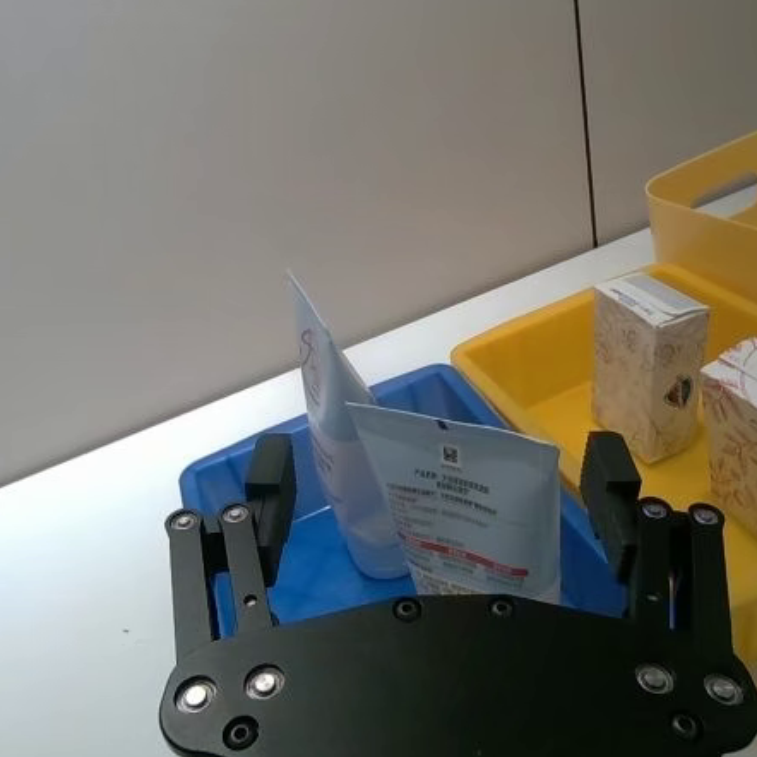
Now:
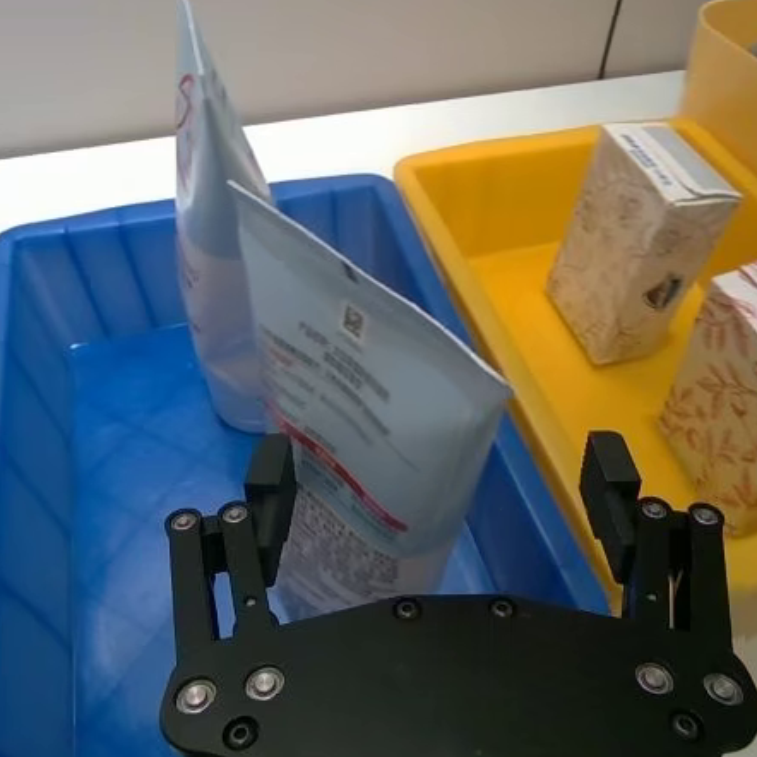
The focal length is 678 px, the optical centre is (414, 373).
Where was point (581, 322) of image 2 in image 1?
[627, 434]
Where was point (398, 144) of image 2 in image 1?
[450, 337]
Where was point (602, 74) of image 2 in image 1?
[596, 243]
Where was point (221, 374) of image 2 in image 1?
[361, 531]
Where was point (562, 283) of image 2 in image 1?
[603, 408]
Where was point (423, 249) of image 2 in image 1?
[487, 405]
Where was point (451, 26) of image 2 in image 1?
[468, 243]
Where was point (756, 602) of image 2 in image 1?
out of view
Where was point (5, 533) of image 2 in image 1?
hidden
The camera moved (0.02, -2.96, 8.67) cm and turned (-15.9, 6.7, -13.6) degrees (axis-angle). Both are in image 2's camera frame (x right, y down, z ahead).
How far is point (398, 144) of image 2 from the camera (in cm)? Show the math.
Same point in image 1: (450, 337)
Lens distortion: small
Corrected for the turn = (450, 337) rotated by (15.9, -6.7, 13.6) degrees = (402, 143)
Parallax in x = 402 - 398 = 4 px, too small to triangulate
Depth by eye ~ 43.6 cm
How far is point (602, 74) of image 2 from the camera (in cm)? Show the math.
Same point in image 1: (596, 243)
Lens distortion: small
Corrected for the turn = (596, 243) rotated by (15.9, -6.7, 13.6) degrees = (575, 82)
Parallax in x = 575 - 602 = -27 px
Pixels from centre = 575 - 414 = 161 px
Depth = (focal length * move right - pixels from centre * move ahead) / parallax = (678 * 0.02 - 161 * 8.67) / (-27) = (13.56 - 1395.87) / (-27) = -1382.31 / (-27) = 51.2 cm
